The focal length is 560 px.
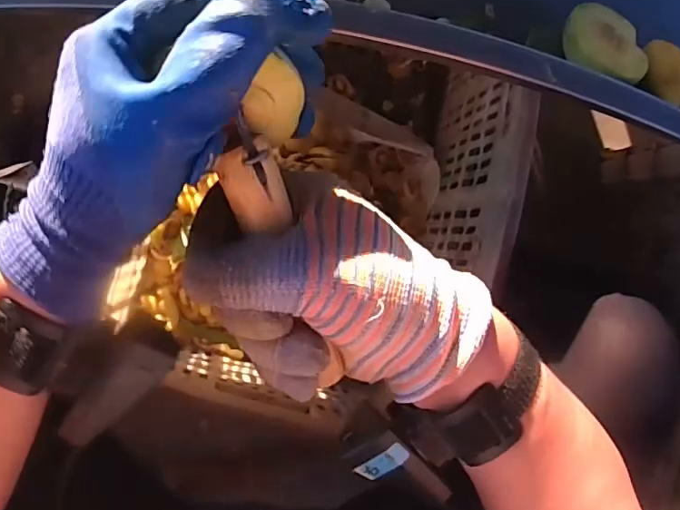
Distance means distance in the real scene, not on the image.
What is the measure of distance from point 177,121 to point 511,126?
0.431 m

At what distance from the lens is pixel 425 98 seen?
782 mm

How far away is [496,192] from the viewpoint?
1.729ft

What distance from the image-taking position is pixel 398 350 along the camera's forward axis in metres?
0.228

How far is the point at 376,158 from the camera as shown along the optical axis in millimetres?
718

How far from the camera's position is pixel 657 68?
349 millimetres

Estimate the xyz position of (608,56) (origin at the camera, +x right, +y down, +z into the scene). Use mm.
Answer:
(196, -134, 340)

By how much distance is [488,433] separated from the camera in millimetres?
249

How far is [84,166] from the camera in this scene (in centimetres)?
17.6

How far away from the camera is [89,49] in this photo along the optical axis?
0.173 metres

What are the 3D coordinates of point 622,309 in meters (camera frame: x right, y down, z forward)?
(0.190, 0.031, 0.335)

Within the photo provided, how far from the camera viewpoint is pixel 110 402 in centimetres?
23.0

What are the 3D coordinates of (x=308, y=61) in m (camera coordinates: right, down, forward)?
(-0.010, -0.081, 0.224)
